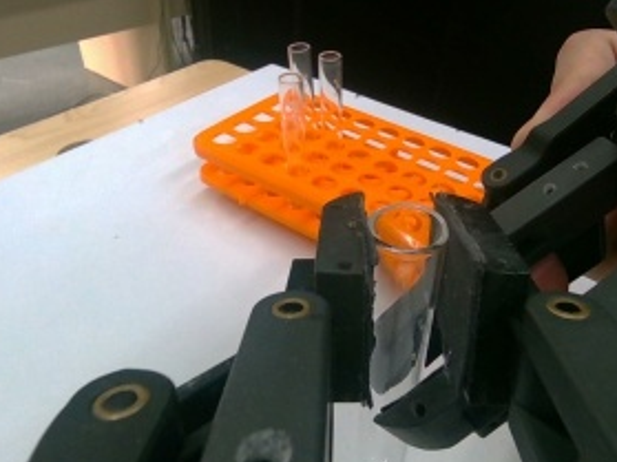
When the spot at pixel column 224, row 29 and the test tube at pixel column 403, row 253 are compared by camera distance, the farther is the spot at pixel column 224, row 29.
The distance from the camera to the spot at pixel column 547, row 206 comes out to 11.7 centimetres.
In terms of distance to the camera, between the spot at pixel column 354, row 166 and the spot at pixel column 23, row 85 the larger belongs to the spot at pixel column 23, row 85.
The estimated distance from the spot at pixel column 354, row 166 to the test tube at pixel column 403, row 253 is 25.5 centimetres.
